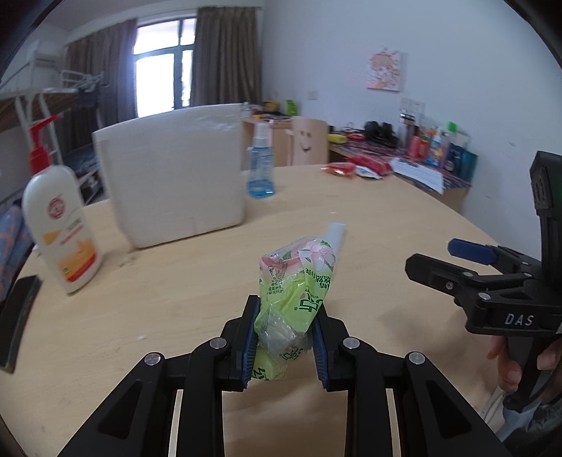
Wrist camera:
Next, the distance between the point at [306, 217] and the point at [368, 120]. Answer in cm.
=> They're about 138.9 centimeters apart.
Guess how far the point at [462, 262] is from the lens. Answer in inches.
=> Roughly 9.8 inches.
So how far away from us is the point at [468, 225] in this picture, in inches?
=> Somewhere near 14.2 inches.
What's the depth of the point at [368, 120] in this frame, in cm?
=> Depth: 134.2 centimeters.
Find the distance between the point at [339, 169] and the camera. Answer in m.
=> That's 0.510 meters.
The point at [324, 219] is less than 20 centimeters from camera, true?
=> no
